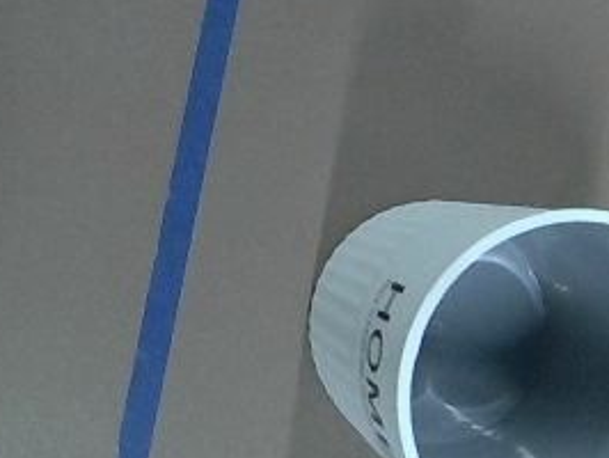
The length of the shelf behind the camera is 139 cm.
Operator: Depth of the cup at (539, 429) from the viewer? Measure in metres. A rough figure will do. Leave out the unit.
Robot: 0.32
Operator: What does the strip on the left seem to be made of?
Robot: Adhesive tape
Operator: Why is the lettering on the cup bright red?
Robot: The lettering on the cup isn't bright red; it's dark, close to black.
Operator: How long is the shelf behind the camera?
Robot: The shelf behind the camera is 139 cm long.
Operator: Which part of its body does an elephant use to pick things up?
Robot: Its trunk
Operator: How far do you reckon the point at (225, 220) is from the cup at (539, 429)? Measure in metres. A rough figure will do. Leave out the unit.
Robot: 0.11
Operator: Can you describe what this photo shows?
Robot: A pale cup with dark lettering and a ribbed lower part is at the lower right, cut off by the edges of the photo. A strip of blue tape runs down the left side of a plain grey-brown surface. A darker shadowy area covers part of the surface on the right.
